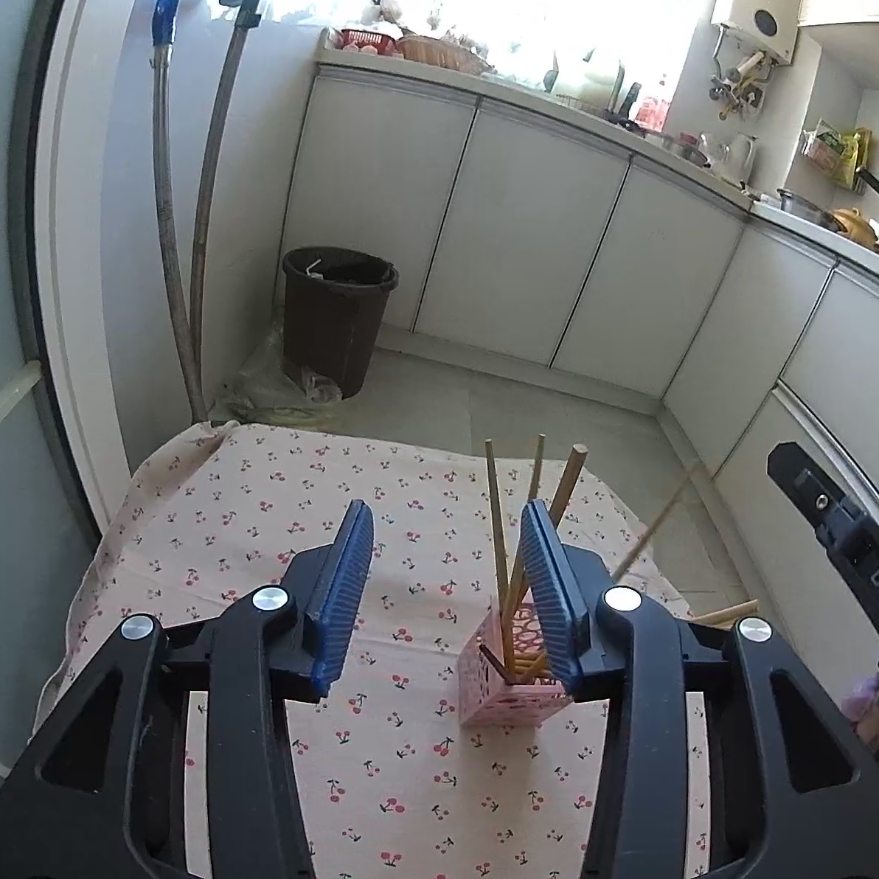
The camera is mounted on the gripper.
camera-frame move from the dark bin @ <337, 307> to the cherry-print cloth @ <402, 790>: 19.2 centimetres right, 47.0 centimetres down and 64.6 centimetres back
Moving the dark bin @ <337, 307> over to the pink holder @ <488, 700> requires a horizontal shift in the frame to the right.
Vertical direction in the photo, the pink holder @ <488, 700> to the dark bin @ <337, 307>: up.
